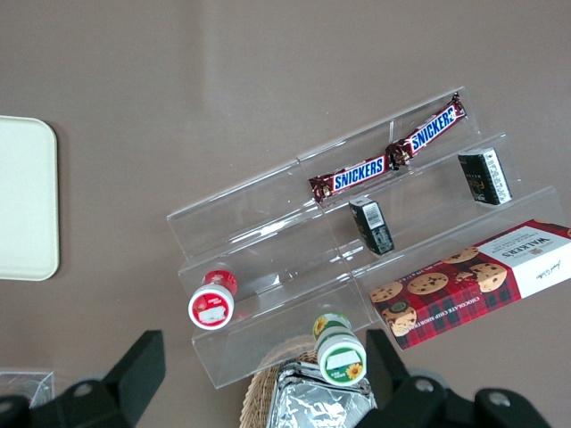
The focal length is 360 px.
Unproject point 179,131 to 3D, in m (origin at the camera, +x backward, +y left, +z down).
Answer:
(-0.558, 0.175, -0.126)

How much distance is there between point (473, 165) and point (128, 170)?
510mm

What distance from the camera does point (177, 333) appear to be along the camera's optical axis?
1.962 ft

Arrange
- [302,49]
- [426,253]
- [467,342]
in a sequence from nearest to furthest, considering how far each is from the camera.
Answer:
[426,253] < [302,49] < [467,342]

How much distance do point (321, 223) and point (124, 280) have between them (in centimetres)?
33.7

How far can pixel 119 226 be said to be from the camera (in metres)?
0.572

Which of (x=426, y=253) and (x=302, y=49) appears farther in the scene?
(x=302, y=49)

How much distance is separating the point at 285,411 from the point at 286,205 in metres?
0.308

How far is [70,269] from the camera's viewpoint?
1.890ft

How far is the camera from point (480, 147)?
1.636 feet

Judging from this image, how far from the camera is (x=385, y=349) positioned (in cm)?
12.1

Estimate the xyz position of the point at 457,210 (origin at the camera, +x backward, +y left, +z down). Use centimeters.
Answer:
(-59.4, -27.8, -0.1)

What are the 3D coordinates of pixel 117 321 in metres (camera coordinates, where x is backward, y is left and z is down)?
(-0.591, 0.288, 0.183)

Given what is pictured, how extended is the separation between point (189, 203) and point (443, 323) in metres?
0.400

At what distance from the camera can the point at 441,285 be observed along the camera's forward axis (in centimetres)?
38.5

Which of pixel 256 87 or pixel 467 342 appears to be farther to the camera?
pixel 467 342

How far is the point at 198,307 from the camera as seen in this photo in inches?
15.50

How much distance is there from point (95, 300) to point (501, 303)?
582 mm

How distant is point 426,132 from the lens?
0.517 m

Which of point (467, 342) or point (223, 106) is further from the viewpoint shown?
point (467, 342)

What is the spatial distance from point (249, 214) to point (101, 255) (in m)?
0.249

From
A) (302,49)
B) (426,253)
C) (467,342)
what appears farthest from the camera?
(467,342)

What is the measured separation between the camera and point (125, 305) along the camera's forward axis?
589 mm
